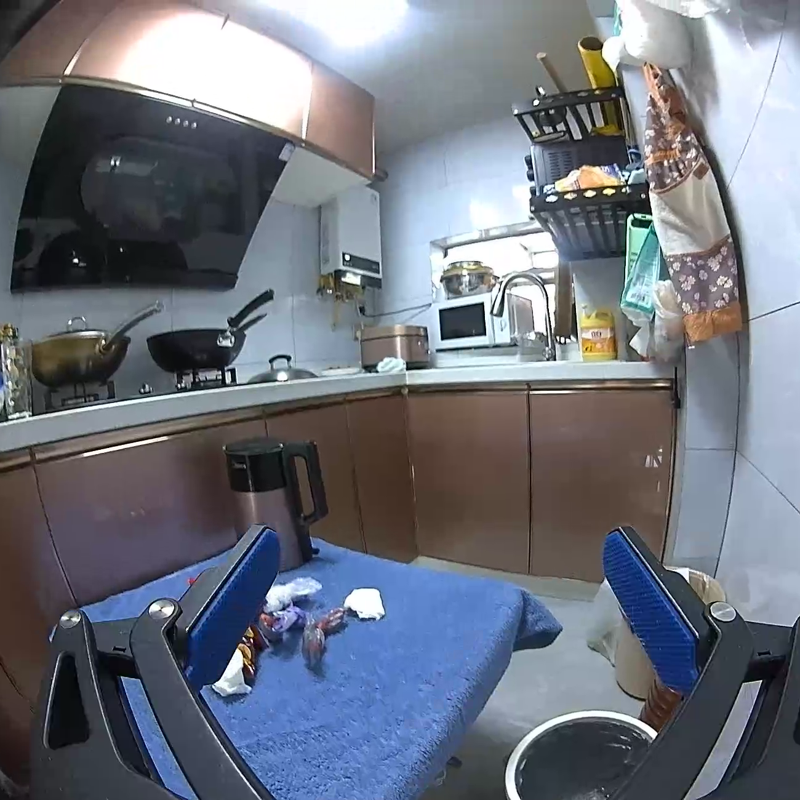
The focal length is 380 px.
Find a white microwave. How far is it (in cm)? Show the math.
Location: (466, 323)
Opposite edges: (433, 323), (532, 316)
Size in the image = sqrt((532 - 433)**2 + (323 - 316)**2) = 99 px
Physical size ~ 48.9 cm
Depth = focal length * physical size / size in the image = 380 * 48.9 / 99 = 187.7 cm
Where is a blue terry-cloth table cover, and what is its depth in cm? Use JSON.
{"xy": [367, 728], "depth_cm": 28.6}
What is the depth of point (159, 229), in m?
0.828
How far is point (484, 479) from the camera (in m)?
1.265
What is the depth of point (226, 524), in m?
0.735
